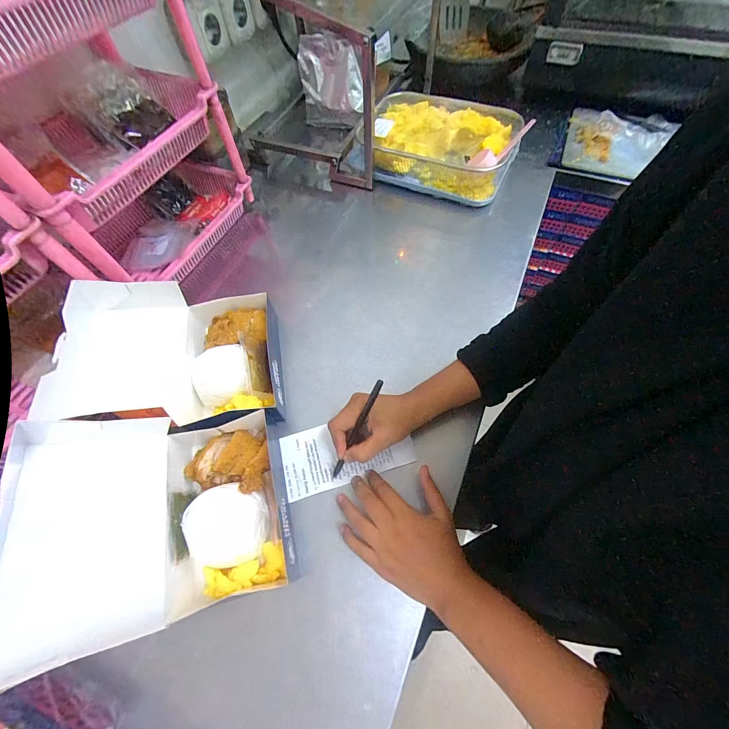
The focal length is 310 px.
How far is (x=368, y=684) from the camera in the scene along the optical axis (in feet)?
0.96

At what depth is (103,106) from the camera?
0.45 m

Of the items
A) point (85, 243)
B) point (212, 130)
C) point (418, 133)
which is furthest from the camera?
point (418, 133)

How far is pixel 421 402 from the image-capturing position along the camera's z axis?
0.36 metres

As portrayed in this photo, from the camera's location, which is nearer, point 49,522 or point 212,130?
point 49,522

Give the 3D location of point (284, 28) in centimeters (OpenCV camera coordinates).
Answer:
(-16.9, -71.5, 66.7)

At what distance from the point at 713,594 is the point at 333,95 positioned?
38.32 inches

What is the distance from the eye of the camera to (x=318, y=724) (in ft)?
0.94

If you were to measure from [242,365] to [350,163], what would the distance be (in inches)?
19.25

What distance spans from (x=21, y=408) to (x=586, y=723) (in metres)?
0.69

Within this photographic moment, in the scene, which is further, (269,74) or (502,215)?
(269,74)

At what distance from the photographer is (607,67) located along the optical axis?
0.66 metres

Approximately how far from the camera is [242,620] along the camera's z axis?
0.33 metres

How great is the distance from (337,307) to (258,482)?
28.3 cm

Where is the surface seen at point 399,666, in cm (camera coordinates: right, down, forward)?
(3.3, 28.5, 29.6)

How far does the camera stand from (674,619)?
268 mm

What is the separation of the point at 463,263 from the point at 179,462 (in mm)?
515

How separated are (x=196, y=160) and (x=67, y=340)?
434mm

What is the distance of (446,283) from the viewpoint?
1.712 feet

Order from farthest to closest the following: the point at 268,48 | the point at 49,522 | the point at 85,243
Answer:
the point at 268,48, the point at 85,243, the point at 49,522

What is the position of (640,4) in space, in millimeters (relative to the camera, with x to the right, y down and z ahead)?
(554, -724, 630)

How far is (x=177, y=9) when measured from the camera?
399mm

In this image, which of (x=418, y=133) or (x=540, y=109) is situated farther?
(x=540, y=109)
